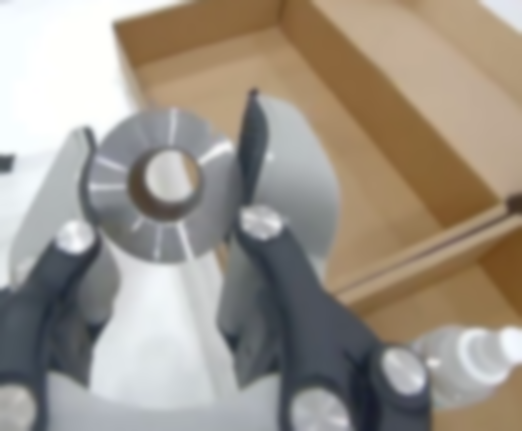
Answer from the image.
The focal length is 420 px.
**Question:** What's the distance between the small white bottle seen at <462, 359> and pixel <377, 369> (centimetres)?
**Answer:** approx. 17.5 cm

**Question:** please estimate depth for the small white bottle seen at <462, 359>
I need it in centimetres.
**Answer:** approx. 23.1 cm

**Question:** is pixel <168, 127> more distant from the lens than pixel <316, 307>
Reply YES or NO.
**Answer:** YES

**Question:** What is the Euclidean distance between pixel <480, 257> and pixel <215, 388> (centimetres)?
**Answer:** approx. 23.3 cm

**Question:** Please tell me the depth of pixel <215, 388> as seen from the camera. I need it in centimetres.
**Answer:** approx. 31.7 cm

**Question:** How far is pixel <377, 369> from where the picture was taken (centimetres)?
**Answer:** approx. 7.9 cm

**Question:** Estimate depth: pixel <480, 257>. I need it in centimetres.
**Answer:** approx. 37.4 cm

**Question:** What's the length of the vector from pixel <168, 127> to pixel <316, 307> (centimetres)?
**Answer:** approx. 5.9 cm

